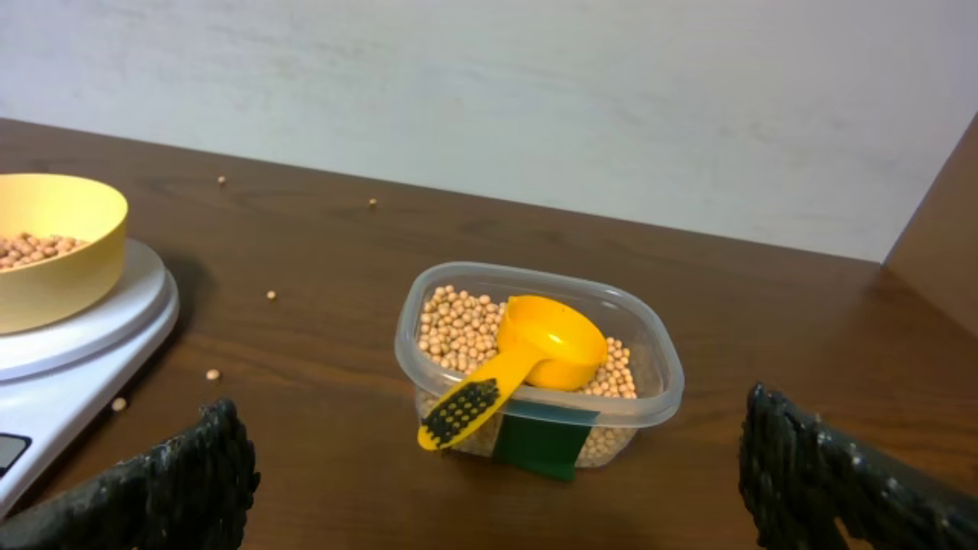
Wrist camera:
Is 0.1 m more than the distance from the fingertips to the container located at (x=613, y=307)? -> No
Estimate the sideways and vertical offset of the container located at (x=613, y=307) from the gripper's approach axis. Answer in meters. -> Right by 0.084 m / down by 0.087 m
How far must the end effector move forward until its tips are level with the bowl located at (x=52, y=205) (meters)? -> 0.226 m
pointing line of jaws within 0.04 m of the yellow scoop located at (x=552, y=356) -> No
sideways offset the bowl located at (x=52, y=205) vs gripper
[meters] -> Left by 0.274 m
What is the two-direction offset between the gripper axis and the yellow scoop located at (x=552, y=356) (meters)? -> Right by 0.035 m / down by 0.080 m
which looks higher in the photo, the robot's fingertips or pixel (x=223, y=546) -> The robot's fingertips
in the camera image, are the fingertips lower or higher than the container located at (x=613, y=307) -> Lower
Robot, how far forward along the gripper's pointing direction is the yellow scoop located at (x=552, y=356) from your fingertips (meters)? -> 0.151 m
